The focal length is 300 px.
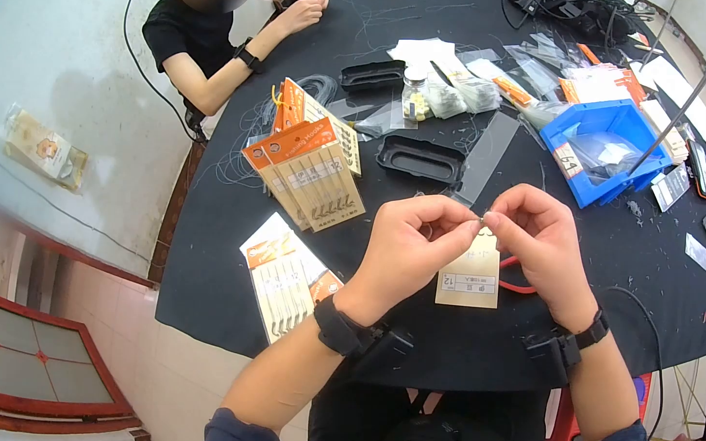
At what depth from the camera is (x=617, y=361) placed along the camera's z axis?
0.598 ft

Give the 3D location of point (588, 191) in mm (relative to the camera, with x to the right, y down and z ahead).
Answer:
(288, -37, 283)

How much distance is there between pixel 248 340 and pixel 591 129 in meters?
0.565

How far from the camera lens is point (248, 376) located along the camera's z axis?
0.880 ft

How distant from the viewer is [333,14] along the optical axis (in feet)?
1.906

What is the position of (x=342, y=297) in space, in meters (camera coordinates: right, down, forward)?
(-0.010, 0.068, 0.260)

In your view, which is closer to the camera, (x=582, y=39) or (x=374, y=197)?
(x=374, y=197)

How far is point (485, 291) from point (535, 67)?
0.426 metres

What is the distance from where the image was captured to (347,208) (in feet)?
1.198

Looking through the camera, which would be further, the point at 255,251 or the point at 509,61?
the point at 509,61

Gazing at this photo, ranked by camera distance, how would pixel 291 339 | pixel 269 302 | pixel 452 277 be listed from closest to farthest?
pixel 291 339 < pixel 452 277 < pixel 269 302

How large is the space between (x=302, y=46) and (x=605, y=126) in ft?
1.934

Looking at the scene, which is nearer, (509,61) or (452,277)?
(452,277)

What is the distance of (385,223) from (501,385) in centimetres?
22.6

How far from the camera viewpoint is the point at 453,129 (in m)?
0.400

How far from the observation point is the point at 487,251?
317 millimetres

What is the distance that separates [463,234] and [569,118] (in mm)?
256

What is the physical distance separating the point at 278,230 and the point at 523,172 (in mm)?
338

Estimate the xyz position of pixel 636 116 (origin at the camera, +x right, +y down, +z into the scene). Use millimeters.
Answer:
(420, -161, 274)

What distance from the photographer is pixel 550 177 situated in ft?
1.113

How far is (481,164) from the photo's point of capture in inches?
14.62

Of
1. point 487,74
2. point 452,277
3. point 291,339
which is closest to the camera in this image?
point 291,339

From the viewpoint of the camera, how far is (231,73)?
50.4cm
